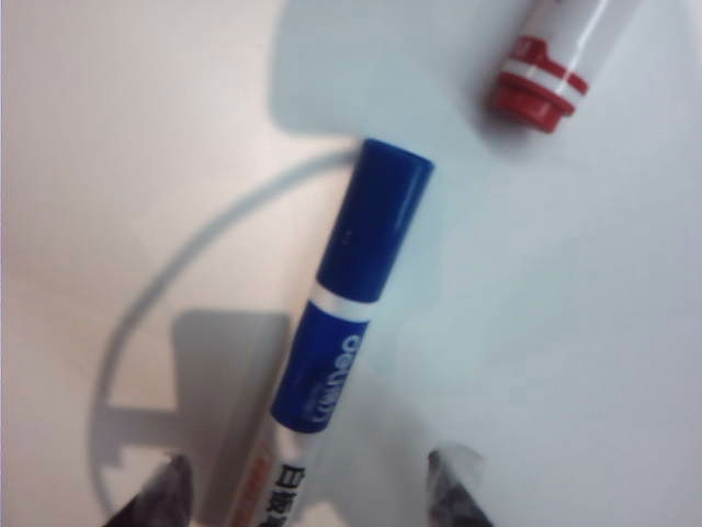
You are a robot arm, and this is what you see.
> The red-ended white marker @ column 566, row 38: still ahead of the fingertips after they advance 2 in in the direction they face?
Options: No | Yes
No
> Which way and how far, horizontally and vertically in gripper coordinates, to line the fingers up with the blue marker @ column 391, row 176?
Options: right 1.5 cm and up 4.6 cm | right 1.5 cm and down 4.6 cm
right 1.5 cm and up 4.6 cm
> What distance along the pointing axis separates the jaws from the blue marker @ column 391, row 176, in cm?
2.8 cm
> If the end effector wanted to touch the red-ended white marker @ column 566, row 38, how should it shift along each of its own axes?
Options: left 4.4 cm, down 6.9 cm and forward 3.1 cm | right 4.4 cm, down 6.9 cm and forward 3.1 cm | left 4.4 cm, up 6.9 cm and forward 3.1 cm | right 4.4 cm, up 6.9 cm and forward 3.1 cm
right 4.4 cm, up 6.9 cm and forward 3.1 cm
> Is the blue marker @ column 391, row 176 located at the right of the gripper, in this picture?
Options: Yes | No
Yes
